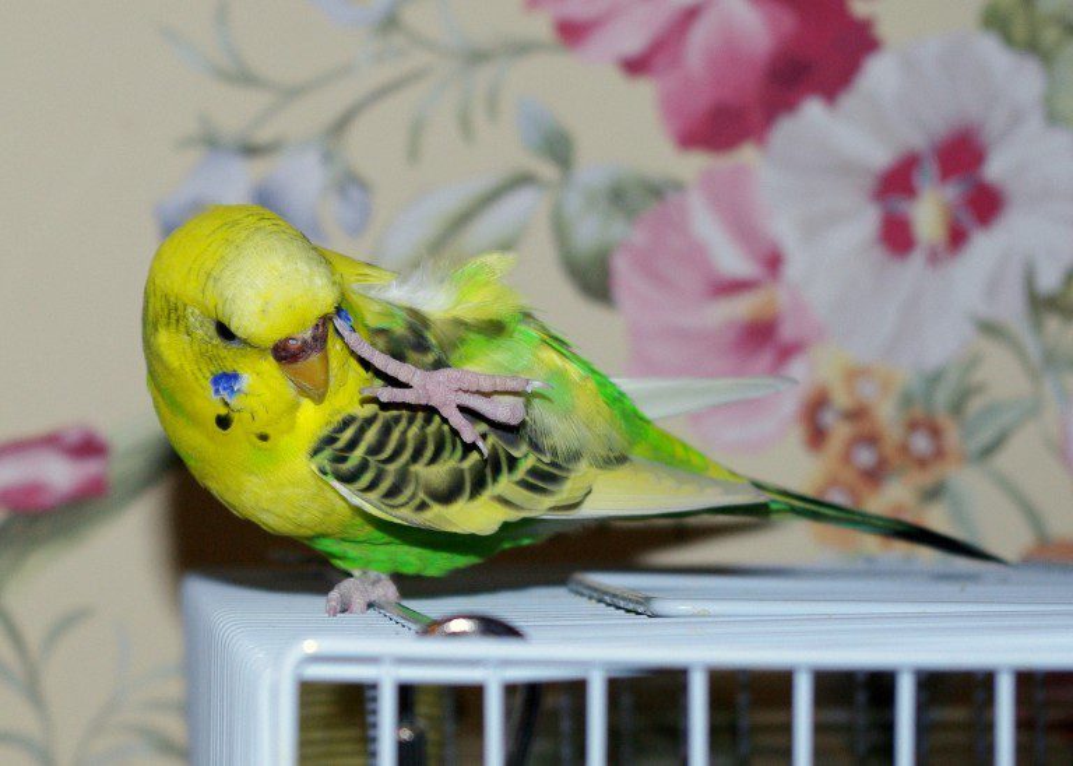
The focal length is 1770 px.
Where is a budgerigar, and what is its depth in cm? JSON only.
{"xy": [387, 422], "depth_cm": 32.1}
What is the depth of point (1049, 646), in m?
0.26
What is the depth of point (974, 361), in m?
0.45
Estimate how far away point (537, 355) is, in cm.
34.4
